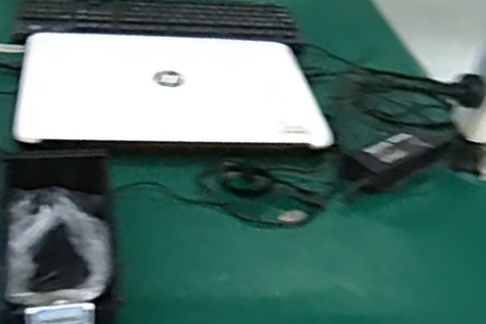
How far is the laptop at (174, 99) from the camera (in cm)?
87.4
